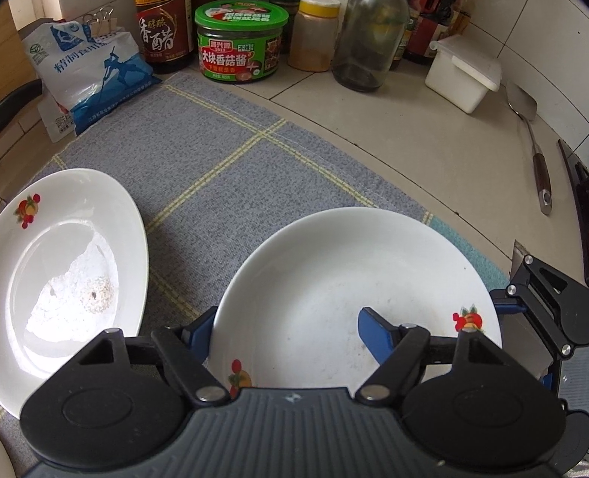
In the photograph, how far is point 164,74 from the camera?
0.274 m

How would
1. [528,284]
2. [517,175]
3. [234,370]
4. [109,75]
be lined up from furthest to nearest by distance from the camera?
[517,175] > [109,75] > [528,284] > [234,370]

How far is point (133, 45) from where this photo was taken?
8.68 inches

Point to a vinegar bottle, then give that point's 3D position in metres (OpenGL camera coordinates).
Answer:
(163, 32), at (-0.147, 0.236, -0.224)

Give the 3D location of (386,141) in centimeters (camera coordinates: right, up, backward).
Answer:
(9.3, 9.9, -26.0)

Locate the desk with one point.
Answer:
[427,151]

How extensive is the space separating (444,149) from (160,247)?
0.990 ft

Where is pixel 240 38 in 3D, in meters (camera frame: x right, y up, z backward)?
(-0.054, 0.201, -0.223)

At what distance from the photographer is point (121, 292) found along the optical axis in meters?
0.146

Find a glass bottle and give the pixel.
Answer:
(367, 43)

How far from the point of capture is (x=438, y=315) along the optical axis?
162mm

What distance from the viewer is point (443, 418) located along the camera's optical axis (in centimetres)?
4.5

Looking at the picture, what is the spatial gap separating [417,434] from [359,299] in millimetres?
122

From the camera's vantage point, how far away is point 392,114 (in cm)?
28.6

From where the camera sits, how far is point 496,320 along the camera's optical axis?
0.140 m

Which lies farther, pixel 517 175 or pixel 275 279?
pixel 517 175

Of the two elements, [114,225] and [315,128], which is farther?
[315,128]

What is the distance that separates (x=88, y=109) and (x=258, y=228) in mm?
230

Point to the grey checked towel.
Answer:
(221,155)

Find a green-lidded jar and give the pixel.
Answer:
(240, 46)

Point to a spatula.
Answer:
[532,144]

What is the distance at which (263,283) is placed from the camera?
14.6 cm

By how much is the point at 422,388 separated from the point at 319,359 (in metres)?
0.100
